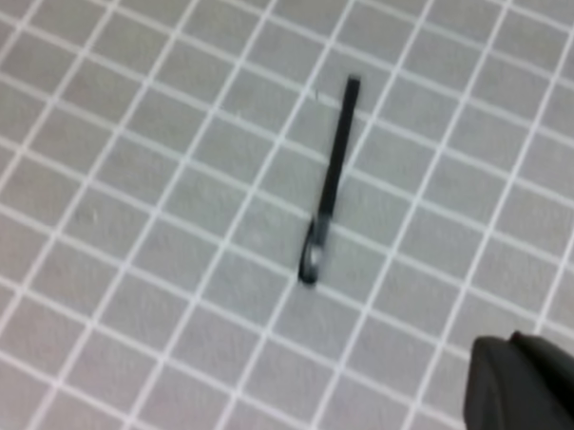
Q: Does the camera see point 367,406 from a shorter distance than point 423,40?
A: Yes.
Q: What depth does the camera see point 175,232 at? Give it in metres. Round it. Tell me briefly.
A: 0.36 meters or so.
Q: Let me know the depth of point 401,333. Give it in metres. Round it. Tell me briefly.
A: About 0.35 meters.
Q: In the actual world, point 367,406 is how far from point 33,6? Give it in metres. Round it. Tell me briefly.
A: My estimate is 0.34 meters.
